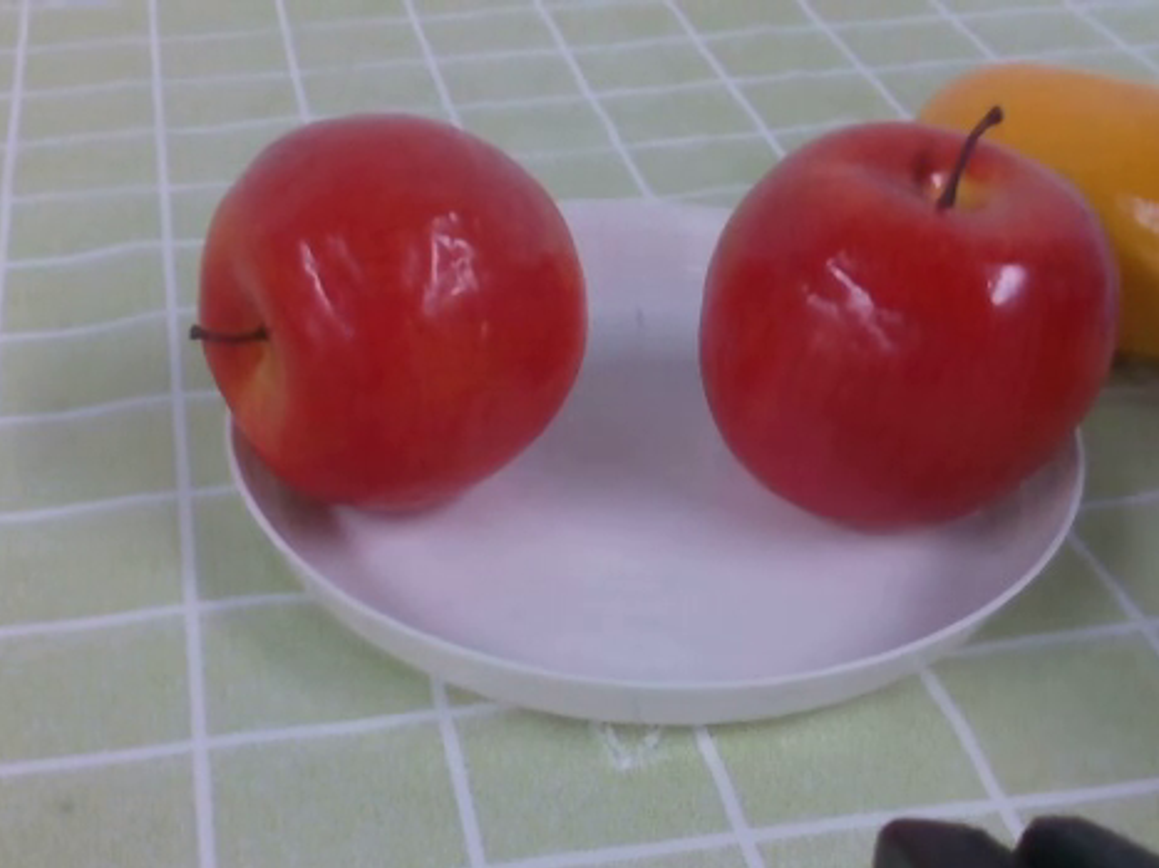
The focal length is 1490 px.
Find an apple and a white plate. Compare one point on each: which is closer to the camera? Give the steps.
Apple: pixel (912, 308), depth ≈ 27.6 cm
White plate: pixel (619, 581), depth ≈ 31.8 cm
Comparison: 27.6 < 31.8
Closer: apple
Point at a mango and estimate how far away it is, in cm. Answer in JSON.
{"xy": [1132, 142], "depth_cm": 36.3}
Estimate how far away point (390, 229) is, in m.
0.281
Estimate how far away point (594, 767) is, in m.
0.283
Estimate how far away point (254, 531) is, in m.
0.337
